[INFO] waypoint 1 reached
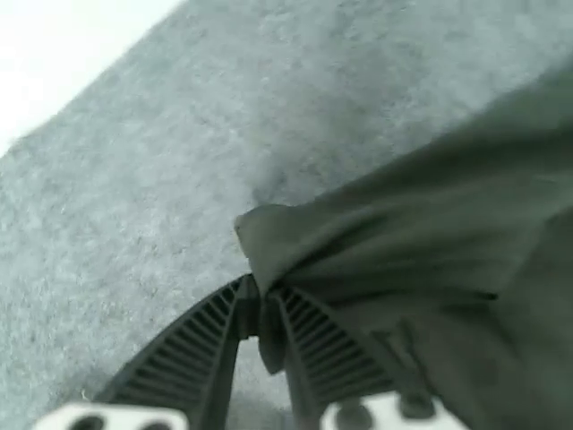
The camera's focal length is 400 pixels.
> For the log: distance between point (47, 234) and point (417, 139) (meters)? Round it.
0.25
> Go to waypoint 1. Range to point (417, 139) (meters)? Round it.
0.22
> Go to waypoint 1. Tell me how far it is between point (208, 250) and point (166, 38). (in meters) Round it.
0.15
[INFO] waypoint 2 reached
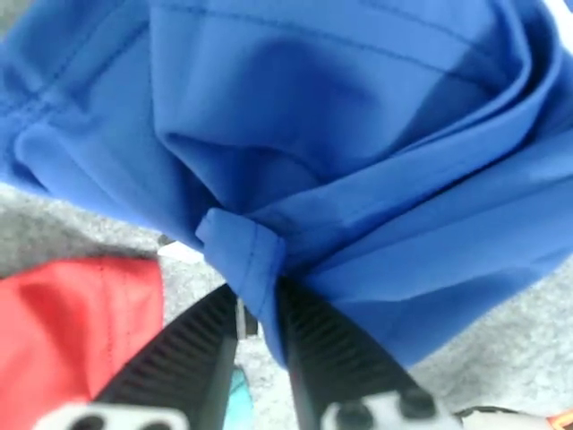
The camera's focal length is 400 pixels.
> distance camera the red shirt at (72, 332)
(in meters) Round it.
0.13
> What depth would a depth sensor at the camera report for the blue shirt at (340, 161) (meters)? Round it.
0.12
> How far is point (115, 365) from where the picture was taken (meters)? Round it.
0.14
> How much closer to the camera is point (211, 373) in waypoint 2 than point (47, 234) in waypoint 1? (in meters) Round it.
0.19
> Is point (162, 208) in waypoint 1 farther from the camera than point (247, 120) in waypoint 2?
Yes
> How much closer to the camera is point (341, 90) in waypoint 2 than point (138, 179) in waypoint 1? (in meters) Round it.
0.15
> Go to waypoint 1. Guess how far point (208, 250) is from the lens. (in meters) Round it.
0.25
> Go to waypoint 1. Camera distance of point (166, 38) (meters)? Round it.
0.27
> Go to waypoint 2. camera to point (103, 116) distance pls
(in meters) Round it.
0.10
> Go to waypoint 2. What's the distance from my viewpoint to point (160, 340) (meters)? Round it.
0.10
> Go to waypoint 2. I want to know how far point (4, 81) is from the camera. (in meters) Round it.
0.09
